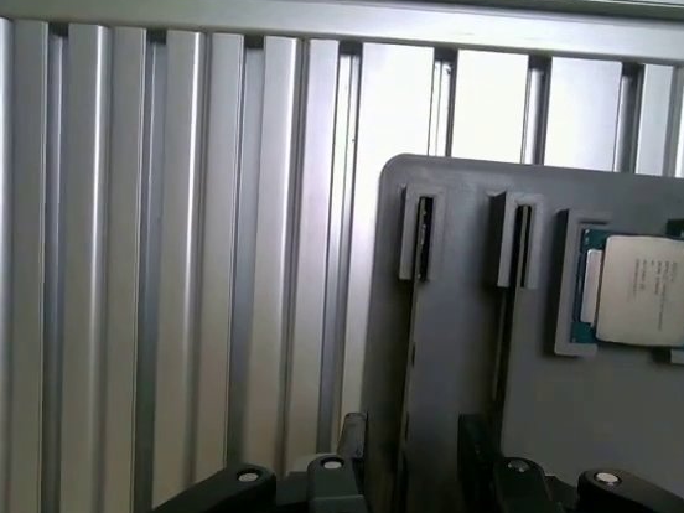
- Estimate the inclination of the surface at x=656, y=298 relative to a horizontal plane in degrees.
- Roughly 2 degrees
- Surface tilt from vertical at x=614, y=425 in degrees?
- Roughly 89 degrees
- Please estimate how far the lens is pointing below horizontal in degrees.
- Roughly 87 degrees
